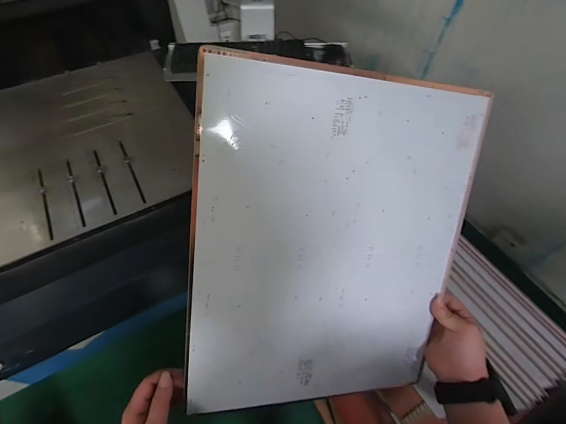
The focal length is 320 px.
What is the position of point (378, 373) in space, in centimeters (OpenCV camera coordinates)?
(13.5, 23.1, 47.2)

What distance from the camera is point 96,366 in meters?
1.26

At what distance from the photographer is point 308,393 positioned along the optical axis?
0.44 m

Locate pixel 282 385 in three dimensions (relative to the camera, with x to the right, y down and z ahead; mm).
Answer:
(-2, 225, 420)

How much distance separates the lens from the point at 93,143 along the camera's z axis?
933 millimetres

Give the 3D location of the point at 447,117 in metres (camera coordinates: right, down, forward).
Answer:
(0.193, -0.111, 0.393)

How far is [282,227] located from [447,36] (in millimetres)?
1414

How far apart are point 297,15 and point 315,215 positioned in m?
2.02

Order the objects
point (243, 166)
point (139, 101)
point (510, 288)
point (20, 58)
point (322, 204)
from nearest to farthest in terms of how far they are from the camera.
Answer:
point (243, 166) < point (322, 204) < point (510, 288) < point (139, 101) < point (20, 58)

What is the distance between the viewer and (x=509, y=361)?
0.62 m

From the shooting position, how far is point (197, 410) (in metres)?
0.39

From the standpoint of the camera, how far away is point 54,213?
0.79 metres

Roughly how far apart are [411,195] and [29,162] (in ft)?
3.39

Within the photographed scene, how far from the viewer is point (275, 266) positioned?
375mm

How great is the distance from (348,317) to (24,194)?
904 mm

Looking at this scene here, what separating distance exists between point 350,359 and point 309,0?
6.660ft

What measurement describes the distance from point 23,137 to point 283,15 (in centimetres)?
168.6

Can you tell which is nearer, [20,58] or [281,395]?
[281,395]

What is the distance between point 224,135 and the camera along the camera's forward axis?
1.045 ft

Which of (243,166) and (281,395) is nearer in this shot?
(243,166)

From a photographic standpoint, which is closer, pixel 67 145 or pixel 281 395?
pixel 281 395

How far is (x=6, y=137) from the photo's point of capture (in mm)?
947

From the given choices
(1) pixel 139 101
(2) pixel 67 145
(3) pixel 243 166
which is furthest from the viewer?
(1) pixel 139 101
